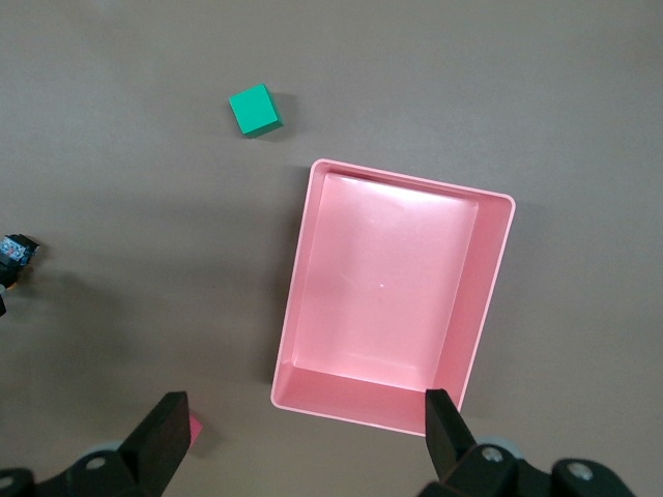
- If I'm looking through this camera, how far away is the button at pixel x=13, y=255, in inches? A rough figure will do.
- That's 22 inches.
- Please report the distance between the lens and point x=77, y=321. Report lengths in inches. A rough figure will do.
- Roughly 24 inches from the viewpoint.
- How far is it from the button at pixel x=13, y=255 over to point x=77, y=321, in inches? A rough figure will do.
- About 5 inches apart.
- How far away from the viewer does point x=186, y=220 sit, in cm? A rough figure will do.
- 58 centimetres or so.
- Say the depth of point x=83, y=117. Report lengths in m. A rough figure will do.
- It's roughly 0.56 metres from the lens.
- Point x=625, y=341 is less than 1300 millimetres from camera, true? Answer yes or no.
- yes
